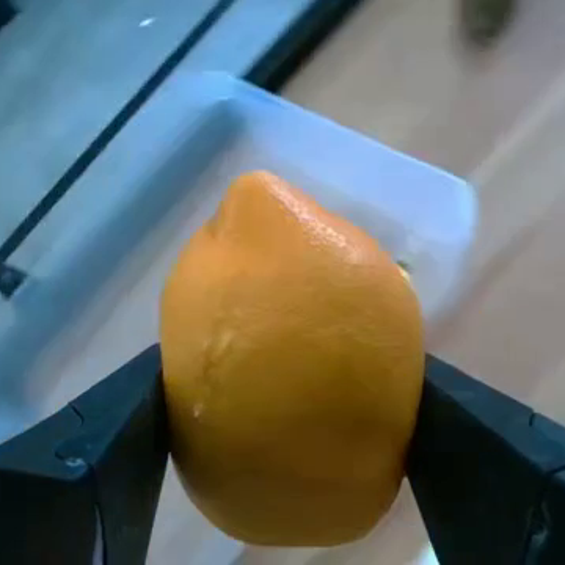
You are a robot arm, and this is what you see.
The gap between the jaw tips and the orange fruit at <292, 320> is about 3.2 cm.
